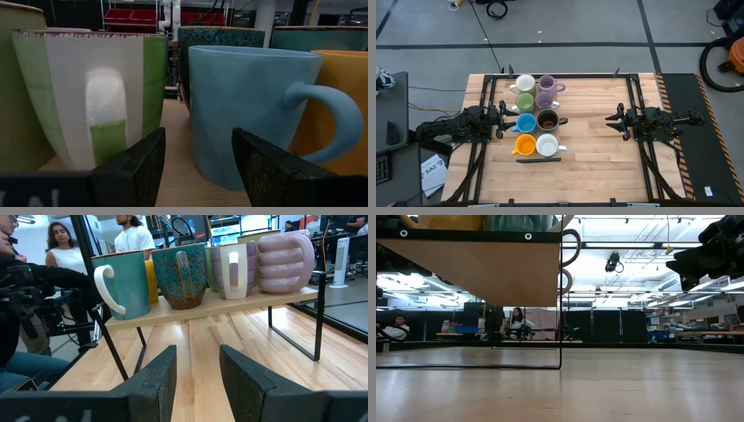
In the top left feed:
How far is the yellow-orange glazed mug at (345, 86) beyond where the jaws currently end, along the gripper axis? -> I'd say 0.9 in.
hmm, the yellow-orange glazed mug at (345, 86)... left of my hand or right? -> Right, I think.
